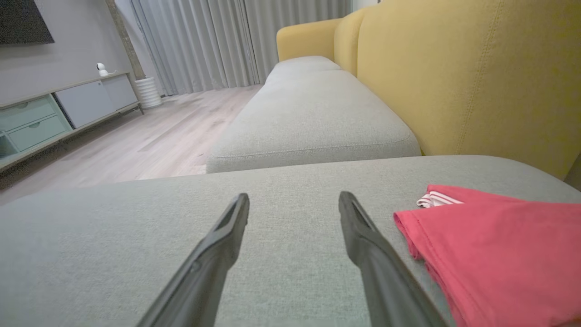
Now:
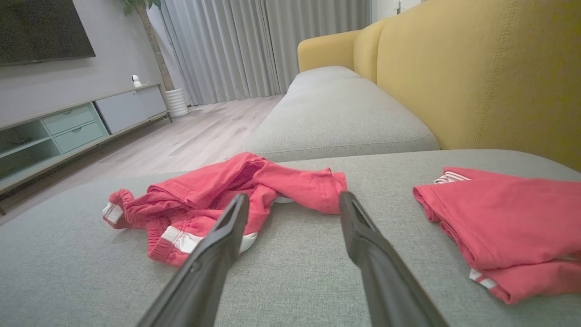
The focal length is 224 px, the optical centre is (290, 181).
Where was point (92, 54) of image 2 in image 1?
[50, 40]
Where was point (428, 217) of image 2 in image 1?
[411, 254]
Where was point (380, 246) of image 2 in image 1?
on the gripper
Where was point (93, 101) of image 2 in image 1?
[53, 92]
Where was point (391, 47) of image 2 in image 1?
[371, 38]
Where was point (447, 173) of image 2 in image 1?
[432, 194]
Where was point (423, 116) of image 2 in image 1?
[404, 114]
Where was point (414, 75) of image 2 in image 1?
[395, 70]
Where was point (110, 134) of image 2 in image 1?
[74, 129]
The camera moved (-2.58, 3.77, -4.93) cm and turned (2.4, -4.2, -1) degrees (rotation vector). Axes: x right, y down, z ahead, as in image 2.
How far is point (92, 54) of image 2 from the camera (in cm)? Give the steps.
In image 1: (50, 40)
Lens distortion: too large to triangulate
Depth by eye: about 213.8 cm
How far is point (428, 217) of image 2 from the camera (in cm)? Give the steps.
In image 1: (411, 254)
Lens distortion: small
Corrected for the turn = (411, 254) rotated by (-2.4, 4.2, 1) degrees = (434, 270)
Shift in y = 270 - 217 = 53 px
Pixels from centre = 270 - 181 = 89 px
Depth = (focal length * move down - pixels from centre * move ahead) / shift = (224 * 3.77 - 89 * (-4.93)) / 53 = (844.48 - (-438.77)) / 53 = 1283.25 / 53 = 24.2 cm
